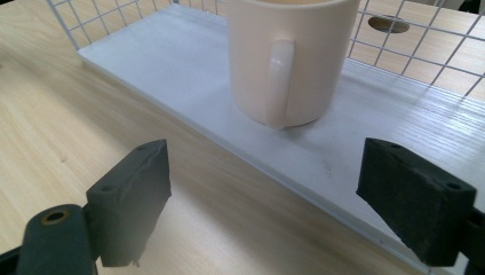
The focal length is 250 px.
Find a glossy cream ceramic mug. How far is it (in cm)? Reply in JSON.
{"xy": [289, 33], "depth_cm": 13.4}
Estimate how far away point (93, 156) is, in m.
0.20
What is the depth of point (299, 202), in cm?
16.8
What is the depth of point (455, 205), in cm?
6.4
